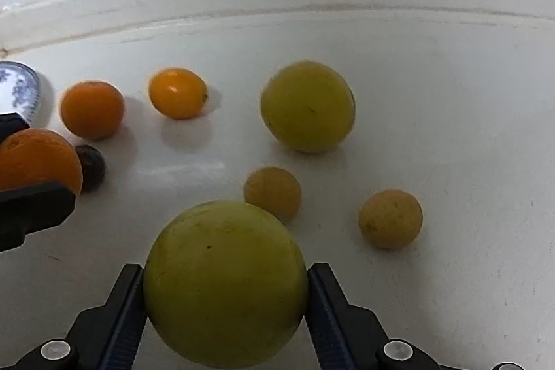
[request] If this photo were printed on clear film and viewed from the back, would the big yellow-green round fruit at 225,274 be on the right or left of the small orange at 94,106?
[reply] left
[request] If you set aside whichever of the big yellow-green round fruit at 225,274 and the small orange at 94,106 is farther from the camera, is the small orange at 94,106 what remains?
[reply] no
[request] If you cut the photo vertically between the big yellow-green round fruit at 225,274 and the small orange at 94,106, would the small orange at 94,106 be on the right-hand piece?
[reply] no
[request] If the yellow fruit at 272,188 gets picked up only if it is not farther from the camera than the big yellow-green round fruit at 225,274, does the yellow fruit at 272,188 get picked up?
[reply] no
